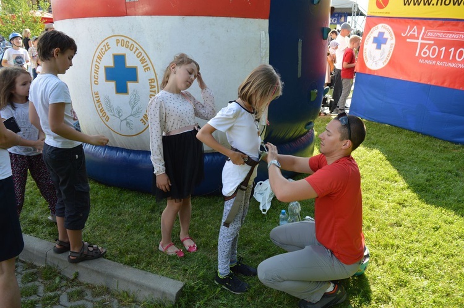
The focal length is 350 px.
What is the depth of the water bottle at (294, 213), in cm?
331.8
